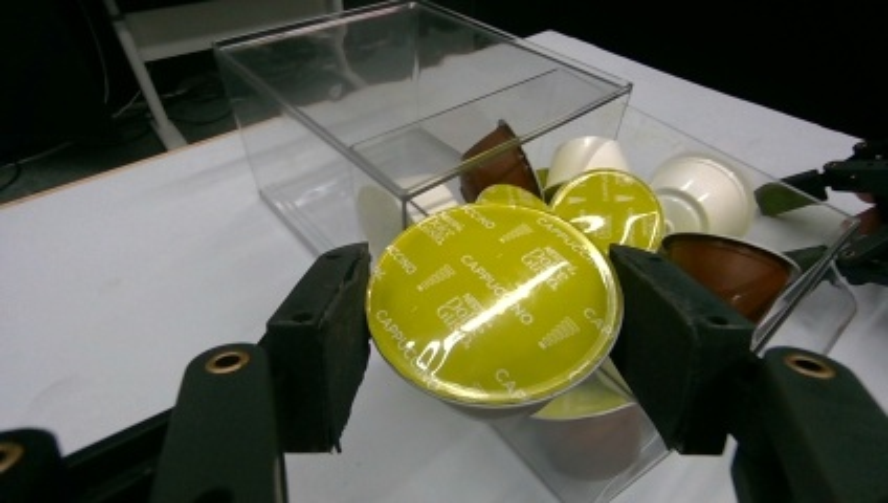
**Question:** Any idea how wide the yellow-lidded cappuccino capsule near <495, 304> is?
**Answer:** Approximately 4.9 centimetres

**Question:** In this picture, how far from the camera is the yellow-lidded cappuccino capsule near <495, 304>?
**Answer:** Approximately 8.9 centimetres

